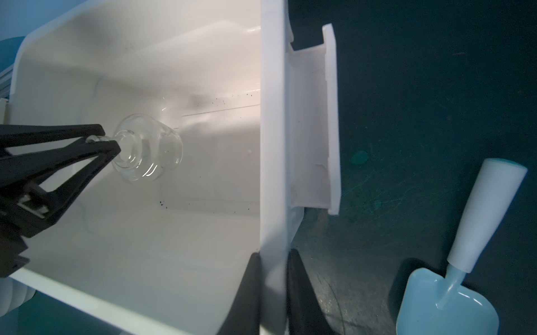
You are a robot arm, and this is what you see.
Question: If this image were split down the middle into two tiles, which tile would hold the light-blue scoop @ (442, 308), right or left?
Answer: right

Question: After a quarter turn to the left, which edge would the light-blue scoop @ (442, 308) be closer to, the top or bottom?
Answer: top

